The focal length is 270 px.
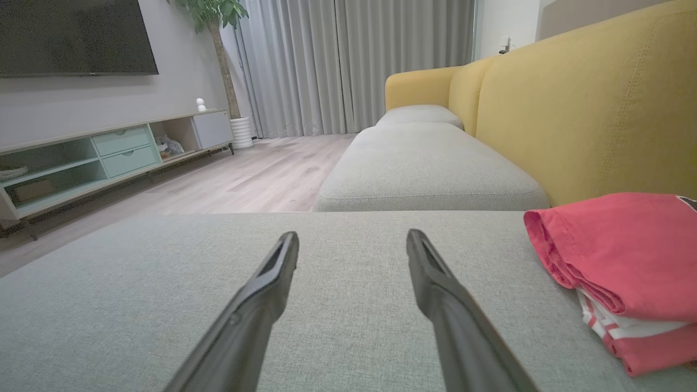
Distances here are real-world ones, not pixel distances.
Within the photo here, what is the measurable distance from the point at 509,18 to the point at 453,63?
1.423 m

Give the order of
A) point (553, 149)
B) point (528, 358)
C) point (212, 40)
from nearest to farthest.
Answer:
point (528, 358) < point (553, 149) < point (212, 40)

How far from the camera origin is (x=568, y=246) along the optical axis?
0.797 feet

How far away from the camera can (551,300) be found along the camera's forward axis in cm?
23.4

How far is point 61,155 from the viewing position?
1619mm

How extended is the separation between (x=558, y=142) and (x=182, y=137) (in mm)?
2907

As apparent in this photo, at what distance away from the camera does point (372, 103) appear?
3.497 m

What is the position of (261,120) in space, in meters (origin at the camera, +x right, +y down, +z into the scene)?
(-1.280, -1.426, 3.902)

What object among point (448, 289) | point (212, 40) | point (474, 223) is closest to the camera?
point (448, 289)

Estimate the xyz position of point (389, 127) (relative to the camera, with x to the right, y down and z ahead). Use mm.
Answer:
(199, -439, 1306)

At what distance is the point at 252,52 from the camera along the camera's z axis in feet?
11.577

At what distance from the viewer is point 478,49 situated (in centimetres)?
266.2

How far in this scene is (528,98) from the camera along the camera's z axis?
0.771 m

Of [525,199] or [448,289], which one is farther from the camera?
[525,199]

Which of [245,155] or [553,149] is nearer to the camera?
[553,149]

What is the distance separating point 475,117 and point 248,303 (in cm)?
171.0

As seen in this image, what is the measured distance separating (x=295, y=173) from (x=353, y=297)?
1931 millimetres

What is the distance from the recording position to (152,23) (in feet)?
7.738

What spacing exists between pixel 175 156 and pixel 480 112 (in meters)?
2.447

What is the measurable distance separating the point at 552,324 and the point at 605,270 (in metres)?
0.062

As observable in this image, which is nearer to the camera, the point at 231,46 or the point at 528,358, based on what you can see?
the point at 528,358

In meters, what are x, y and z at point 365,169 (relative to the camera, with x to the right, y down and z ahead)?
(0.045, -0.134, 0.739)

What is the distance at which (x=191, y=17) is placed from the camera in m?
2.780
